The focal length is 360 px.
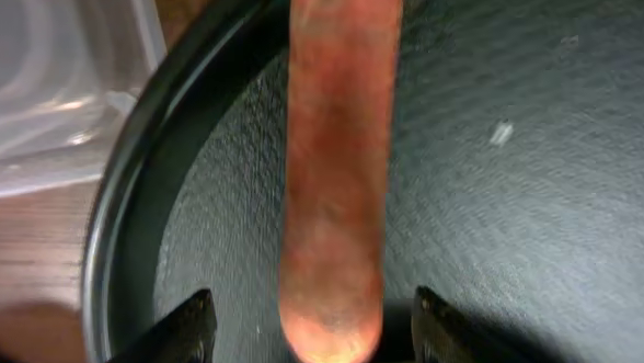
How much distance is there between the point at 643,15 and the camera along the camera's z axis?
0.278ft

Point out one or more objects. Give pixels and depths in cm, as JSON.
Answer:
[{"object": "small orange carrot", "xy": [337, 147], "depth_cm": 7.1}]

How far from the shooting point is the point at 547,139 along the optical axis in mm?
98

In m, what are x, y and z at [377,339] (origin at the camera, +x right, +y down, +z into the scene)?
(0.015, 0.042, 0.095)

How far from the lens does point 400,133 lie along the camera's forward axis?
10.0 cm

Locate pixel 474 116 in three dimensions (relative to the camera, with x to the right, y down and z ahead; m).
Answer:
(0.042, -0.018, 0.097)

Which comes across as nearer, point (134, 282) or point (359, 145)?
point (359, 145)

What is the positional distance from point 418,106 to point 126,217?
89 mm

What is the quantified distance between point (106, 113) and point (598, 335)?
176mm

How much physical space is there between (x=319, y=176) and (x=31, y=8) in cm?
9.6

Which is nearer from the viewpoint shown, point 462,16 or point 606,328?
point 462,16

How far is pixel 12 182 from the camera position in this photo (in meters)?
0.124

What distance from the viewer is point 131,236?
107mm

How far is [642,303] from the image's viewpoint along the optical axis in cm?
11.5

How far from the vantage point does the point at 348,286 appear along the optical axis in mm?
83

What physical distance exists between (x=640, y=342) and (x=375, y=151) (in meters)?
0.123

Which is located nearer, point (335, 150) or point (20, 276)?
point (335, 150)

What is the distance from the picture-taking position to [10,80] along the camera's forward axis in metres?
0.104
